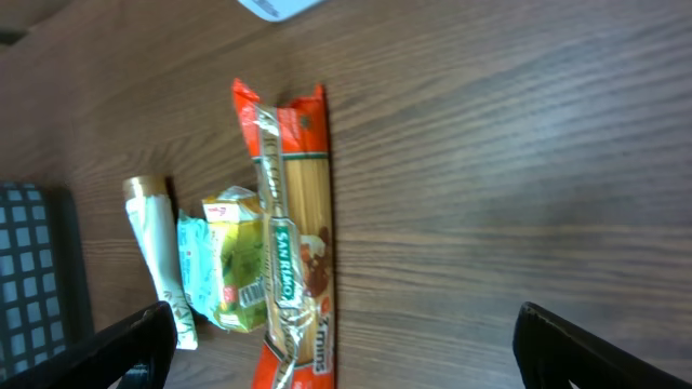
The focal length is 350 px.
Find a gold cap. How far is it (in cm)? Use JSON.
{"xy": [145, 185], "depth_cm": 41.4}
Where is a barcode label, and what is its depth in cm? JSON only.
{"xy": [253, 291], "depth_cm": 34.4}
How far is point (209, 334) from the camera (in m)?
0.43
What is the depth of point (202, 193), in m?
0.42
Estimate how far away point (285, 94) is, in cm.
35.0
